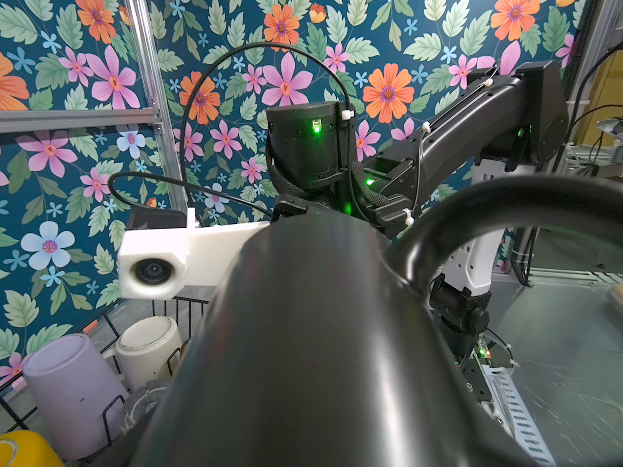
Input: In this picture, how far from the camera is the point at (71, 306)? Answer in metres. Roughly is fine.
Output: Approx. 0.57 metres
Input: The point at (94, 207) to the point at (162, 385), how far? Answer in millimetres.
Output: Approx. 479 millimetres
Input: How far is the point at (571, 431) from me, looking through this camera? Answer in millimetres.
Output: Approx. 367 millimetres
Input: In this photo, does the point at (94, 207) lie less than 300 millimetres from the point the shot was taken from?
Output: Nope
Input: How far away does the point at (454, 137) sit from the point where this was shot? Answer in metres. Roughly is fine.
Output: Approx. 0.29 metres
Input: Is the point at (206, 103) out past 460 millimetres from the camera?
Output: Yep
